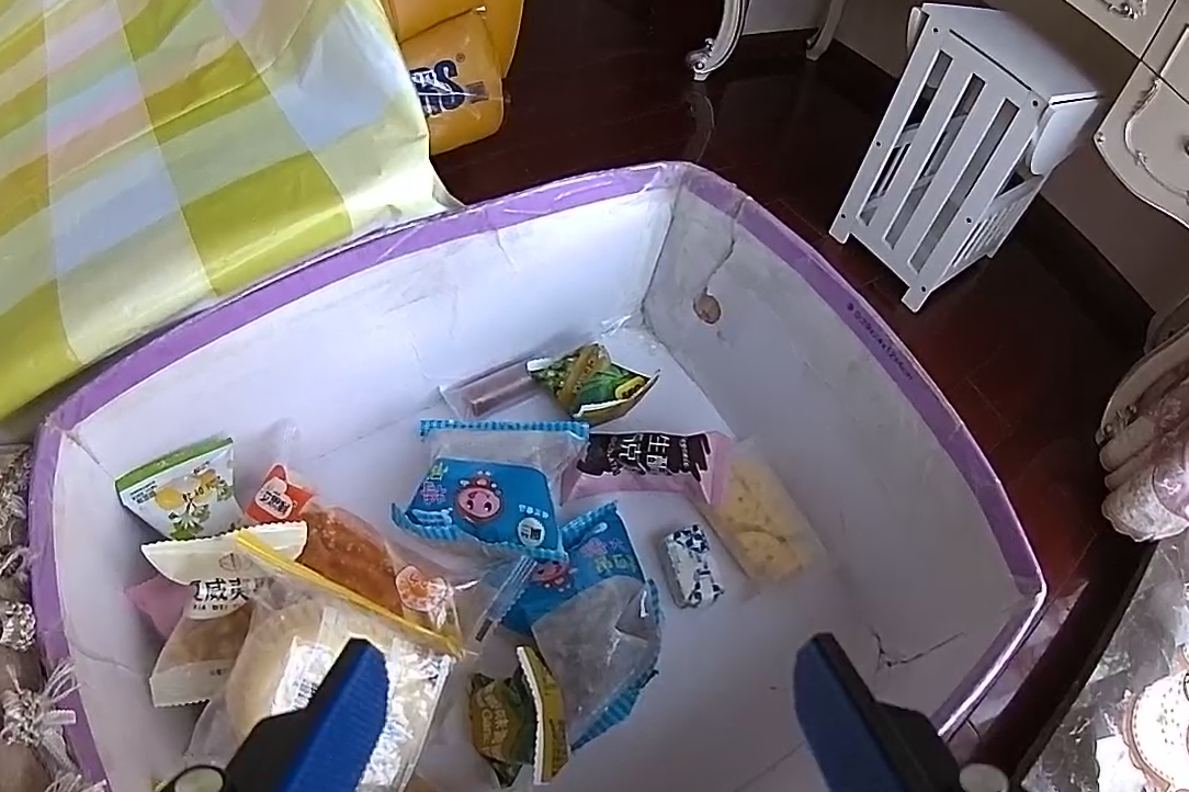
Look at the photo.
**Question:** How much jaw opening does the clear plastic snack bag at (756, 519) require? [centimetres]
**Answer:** 4.1 centimeters

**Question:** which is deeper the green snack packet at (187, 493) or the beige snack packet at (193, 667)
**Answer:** the green snack packet

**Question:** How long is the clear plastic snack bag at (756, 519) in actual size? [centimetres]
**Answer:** 5.8 centimeters

